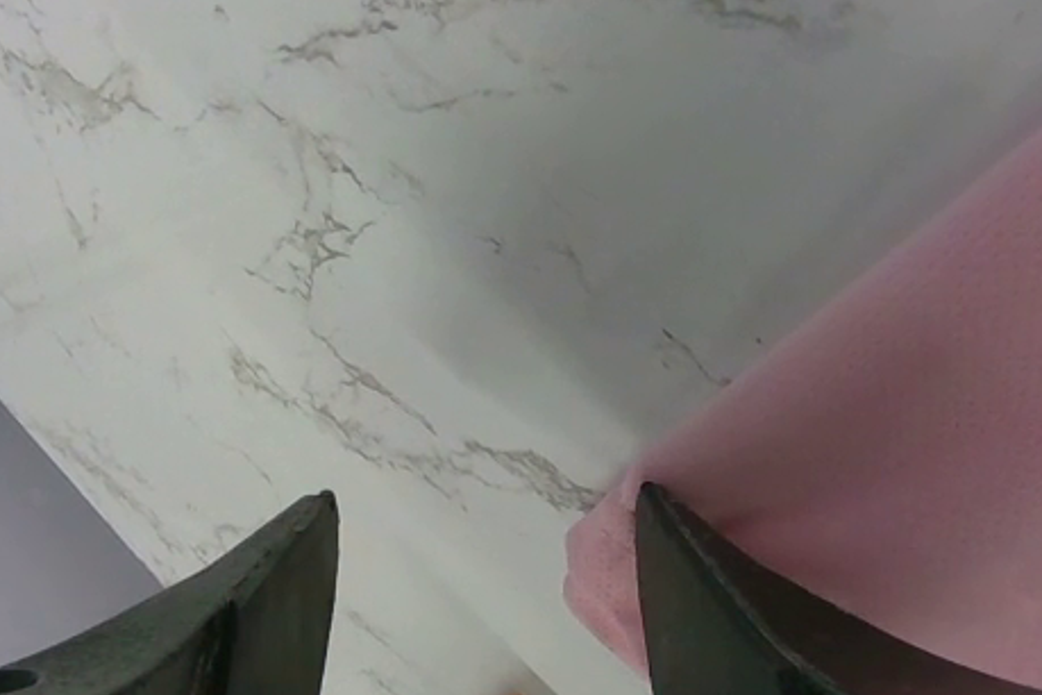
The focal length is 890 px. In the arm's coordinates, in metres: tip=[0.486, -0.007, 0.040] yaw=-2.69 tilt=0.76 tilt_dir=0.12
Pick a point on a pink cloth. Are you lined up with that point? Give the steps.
Pink cloth: at (968, 455)
Spot straight below the gripper: (567, 441)
Error right in the picture ≈ 0.062 m
Error up in the picture ≈ 0.033 m
Picture right, in the arm's axes = (cos(yaw), sin(yaw)) = (cos(-2.69), sin(-2.69)) = (-0.900, -0.436)
Picture up, in the arm's axes = (-sin(yaw), cos(yaw)) = (0.436, -0.900)
Move = error right × picture right + error up × picture up = 0.062 × (-0.900, -0.436) + 0.033 × (0.436, -0.900) = (-0.041, -0.057) m
Goal = tip + move = (0.486, -0.007) + (-0.041, -0.057) = (0.445, -0.064) m
Distance to move = √((-0.041)² + (-0.057)²) = 0.070 m
Lined up (within 0.02 m)? 0.070 ≥ 0.02, so no
